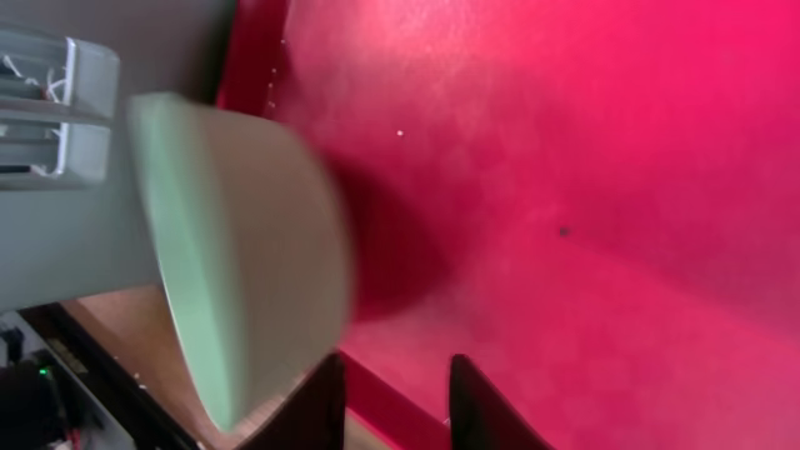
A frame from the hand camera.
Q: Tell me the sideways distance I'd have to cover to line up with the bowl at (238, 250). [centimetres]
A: Left: 4.3 centimetres
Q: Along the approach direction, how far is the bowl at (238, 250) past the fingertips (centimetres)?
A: 2.4 centimetres
